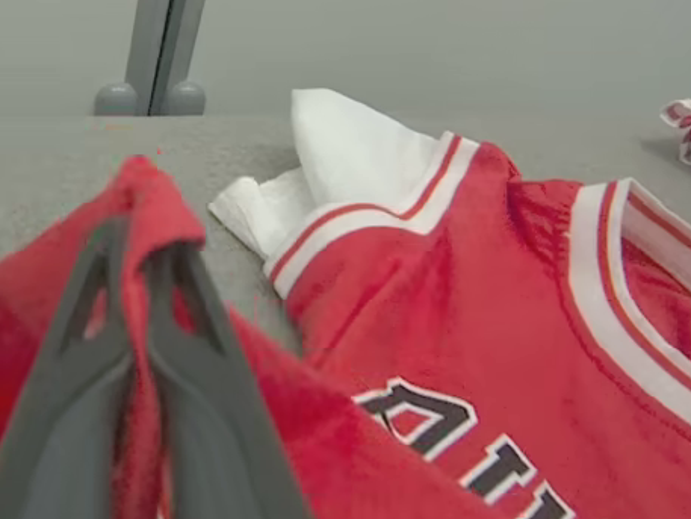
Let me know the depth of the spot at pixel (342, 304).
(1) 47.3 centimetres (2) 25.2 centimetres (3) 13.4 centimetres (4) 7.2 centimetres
(2) 25.2 centimetres
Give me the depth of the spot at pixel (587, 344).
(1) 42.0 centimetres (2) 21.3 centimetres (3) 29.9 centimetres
(3) 29.9 centimetres
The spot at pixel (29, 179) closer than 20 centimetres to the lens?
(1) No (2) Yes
(1) No
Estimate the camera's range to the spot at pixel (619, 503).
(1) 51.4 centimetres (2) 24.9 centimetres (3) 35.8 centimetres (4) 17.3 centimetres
(2) 24.9 centimetres
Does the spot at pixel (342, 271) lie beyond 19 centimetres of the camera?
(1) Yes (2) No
(1) Yes
